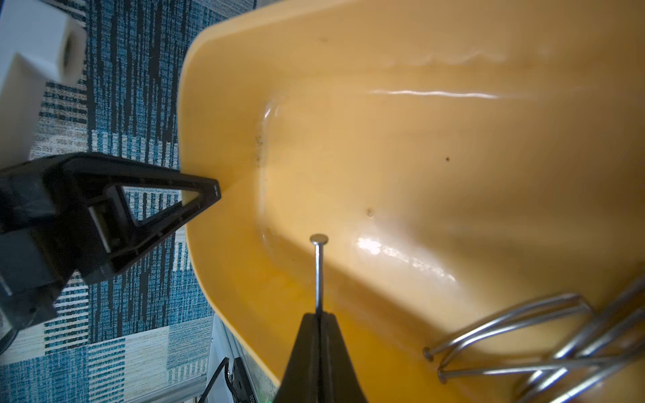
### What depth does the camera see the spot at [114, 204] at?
13.4cm.

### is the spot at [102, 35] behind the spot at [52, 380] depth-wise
No.

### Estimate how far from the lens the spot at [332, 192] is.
16.1cm.

